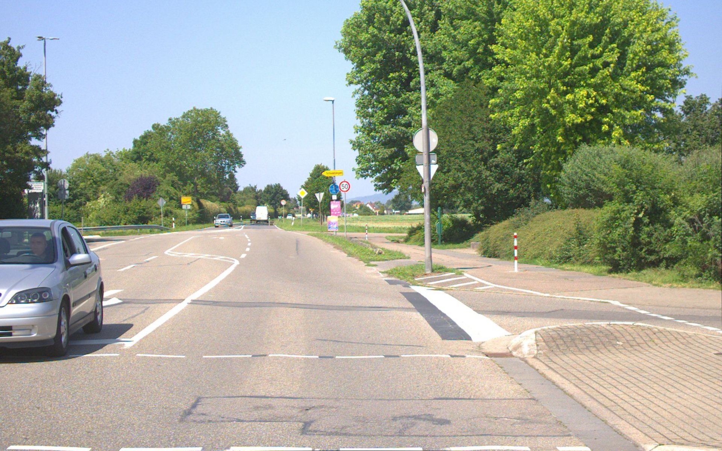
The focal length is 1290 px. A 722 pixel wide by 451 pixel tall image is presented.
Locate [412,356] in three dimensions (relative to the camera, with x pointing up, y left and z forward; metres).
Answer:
(-1.38, -0.55, 13.17)

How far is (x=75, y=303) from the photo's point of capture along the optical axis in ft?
43.6

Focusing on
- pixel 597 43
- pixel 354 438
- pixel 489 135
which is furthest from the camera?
pixel 489 135

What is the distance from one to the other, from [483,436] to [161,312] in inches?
417

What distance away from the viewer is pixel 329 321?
17490 mm

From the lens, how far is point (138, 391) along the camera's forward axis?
418 inches

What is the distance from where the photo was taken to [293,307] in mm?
19662

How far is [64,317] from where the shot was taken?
1283 cm

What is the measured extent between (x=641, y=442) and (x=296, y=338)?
7194 mm

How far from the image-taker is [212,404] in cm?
999

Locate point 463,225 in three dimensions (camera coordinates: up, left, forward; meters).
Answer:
(-0.24, -5.23, 64.20)

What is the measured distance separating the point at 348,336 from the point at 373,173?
54.9m

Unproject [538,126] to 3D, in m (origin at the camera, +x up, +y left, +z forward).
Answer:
(3.96, -7.63, 54.55)

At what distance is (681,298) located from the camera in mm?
21220

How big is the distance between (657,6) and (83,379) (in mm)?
47213

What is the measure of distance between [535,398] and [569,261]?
78.1 ft

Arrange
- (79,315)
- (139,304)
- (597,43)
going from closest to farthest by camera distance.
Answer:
(79,315)
(139,304)
(597,43)

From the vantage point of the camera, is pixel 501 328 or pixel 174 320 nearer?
pixel 501 328

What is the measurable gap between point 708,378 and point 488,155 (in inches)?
1814

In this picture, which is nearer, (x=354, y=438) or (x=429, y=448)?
(x=429, y=448)

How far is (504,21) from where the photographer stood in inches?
2403

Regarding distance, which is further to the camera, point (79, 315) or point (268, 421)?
point (79, 315)

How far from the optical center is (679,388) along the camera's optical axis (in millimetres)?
10924
